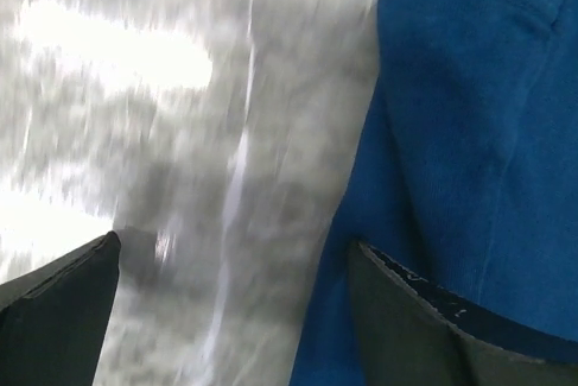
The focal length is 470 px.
Prompt: Before grasping the blue cloth @ (490, 182), should you move the gripper right?
Response: Yes.

